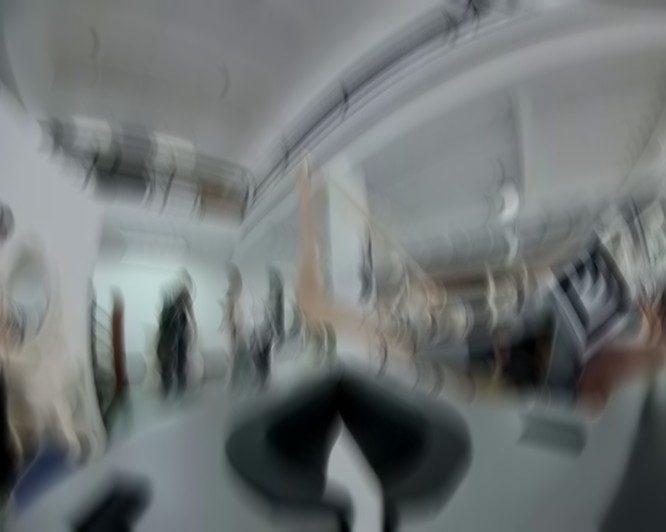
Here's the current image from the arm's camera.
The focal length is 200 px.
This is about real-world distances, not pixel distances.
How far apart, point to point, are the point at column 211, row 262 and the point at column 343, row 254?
3.82 m
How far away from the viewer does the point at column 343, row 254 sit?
1.50 m
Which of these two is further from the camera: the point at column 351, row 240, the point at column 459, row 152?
the point at column 459, row 152
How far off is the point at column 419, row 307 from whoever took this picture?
1.17 m
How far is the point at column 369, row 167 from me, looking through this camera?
1.71 m
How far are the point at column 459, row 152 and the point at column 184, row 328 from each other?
4.17 m
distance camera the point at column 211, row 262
4.12 m
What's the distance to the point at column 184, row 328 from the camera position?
2.53 m
